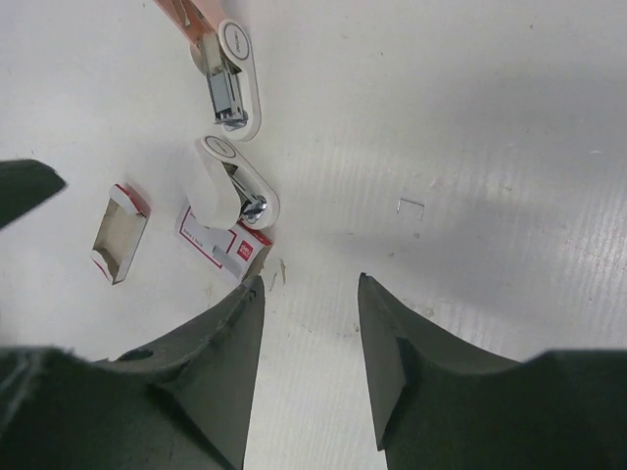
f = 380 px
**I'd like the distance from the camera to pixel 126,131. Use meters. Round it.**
Roughly 0.30 m.

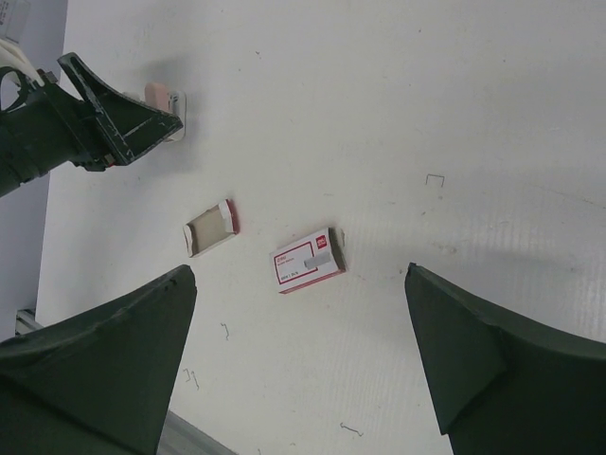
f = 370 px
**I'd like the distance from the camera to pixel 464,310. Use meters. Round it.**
Roughly 0.10 m.

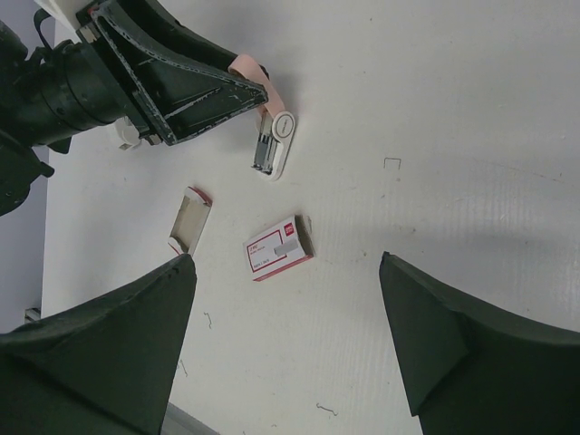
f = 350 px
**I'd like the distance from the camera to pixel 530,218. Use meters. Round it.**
Roughly 0.21 m.

